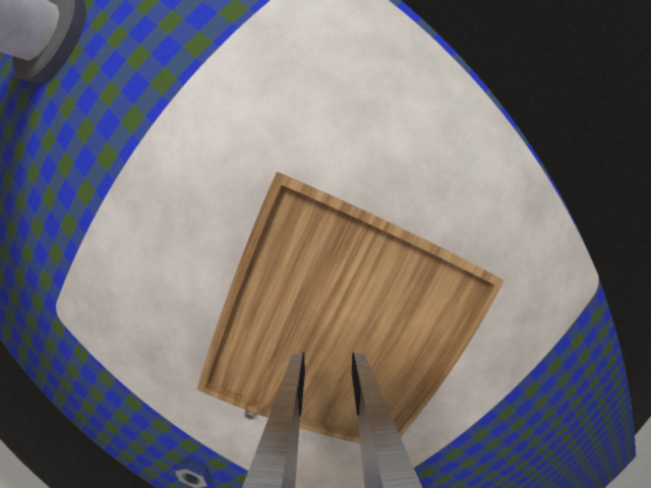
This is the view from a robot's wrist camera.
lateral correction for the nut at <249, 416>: left
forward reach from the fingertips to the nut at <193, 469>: 51 mm
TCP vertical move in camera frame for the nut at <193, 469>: down
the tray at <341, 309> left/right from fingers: right: 10 mm
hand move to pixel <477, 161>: right: 104 mm, up: 101 mm, forward: 72 mm
